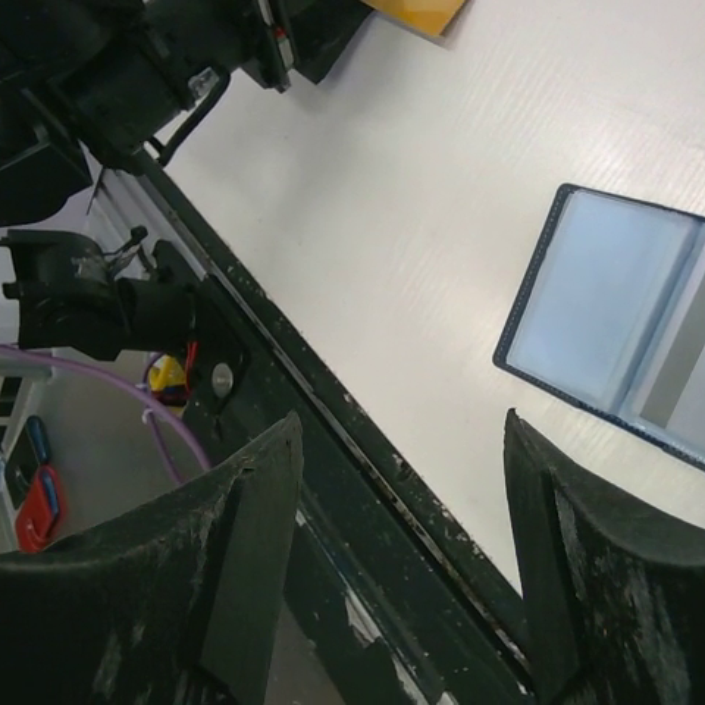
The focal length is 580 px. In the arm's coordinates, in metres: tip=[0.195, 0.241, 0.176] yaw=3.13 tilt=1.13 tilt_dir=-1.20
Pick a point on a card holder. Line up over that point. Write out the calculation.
Card holder: at (704, 334)
Where the gripper would land: (623, 426)
Gap right in the image ≈ 0.040 m
Gap up in the image ≈ 0.039 m
Image right, in the arm's axes = (cos(yaw), sin(yaw)) = (cos(3.13), sin(3.13)) = (-1.000, 0.012)
Image up, in the arm's axes = (-sin(yaw), cos(yaw)) = (-0.012, -1.000)
Move = gap right × image right + gap up × image up = 0.040 × (-1.000, 0.012) + 0.039 × (-0.012, -1.000) = (-0.040, -0.039) m
New position = tip + move = (0.195, 0.241) + (-0.040, -0.039) = (0.155, 0.202) m
Distance to move = √((-0.040)² + (-0.039)²) = 0.056 m
Lined up before moving (within 0.02 m)? 0.056 ≥ 0.02, so no
